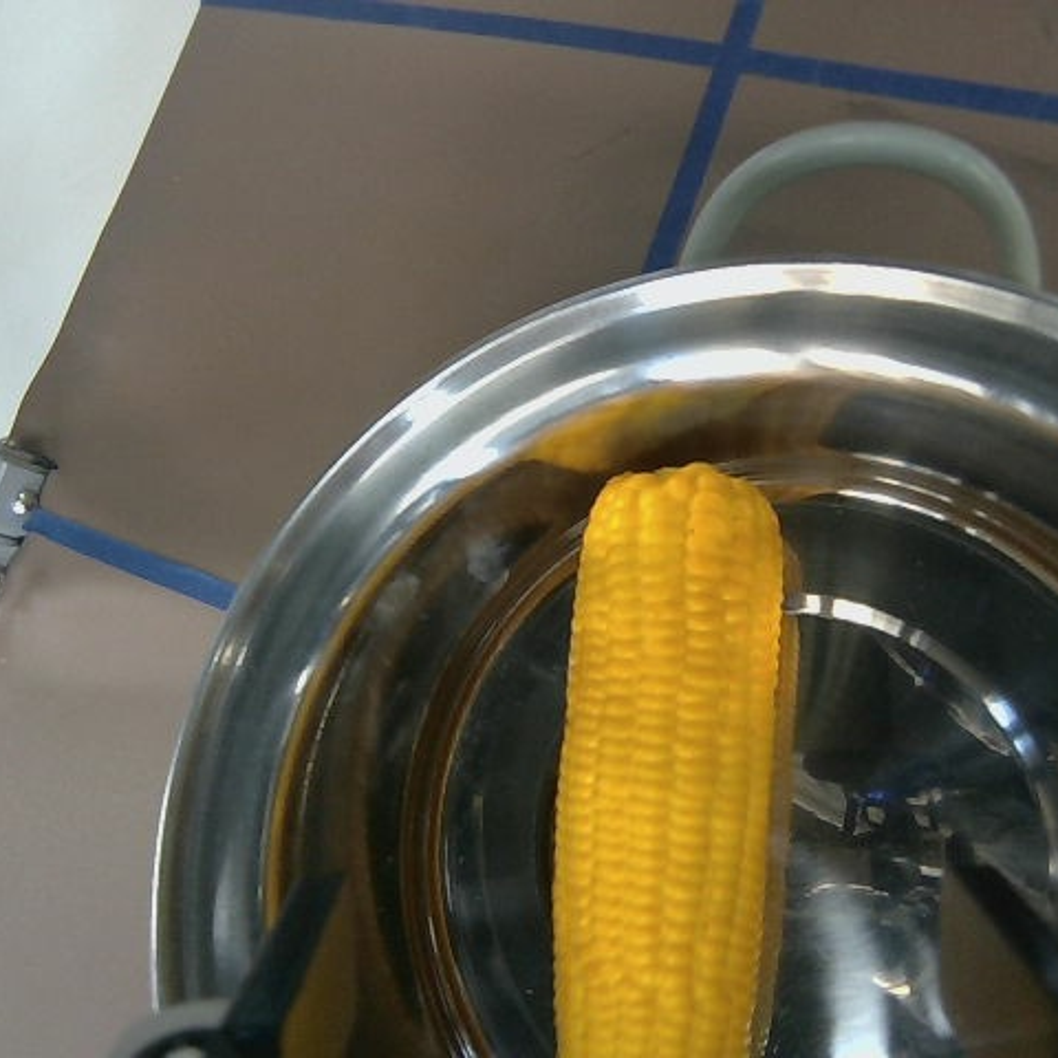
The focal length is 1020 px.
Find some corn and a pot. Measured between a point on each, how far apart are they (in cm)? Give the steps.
Corn: at (677, 607), depth ≈ 23.1 cm
Pot: at (1010, 486), depth ≈ 22.0 cm
Offset across the image ≈ 7.6 cm
Depth offset = 23.1 − 22.0 = 1.1 cm
Total distance = √(offset across the image² + depth offset²) = √(7.6² + 1.1²) = 7.7 cm
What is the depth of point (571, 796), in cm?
22.2
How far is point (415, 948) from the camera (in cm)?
25.9
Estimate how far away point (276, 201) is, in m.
0.40
